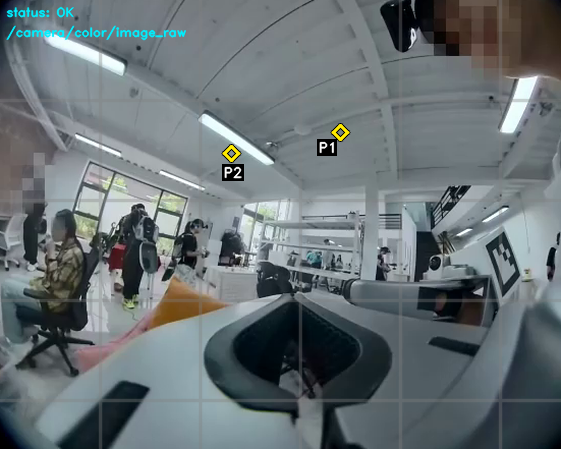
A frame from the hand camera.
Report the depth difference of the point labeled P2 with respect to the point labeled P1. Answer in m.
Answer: 0.90 m
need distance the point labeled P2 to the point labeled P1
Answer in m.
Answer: 1.96 m
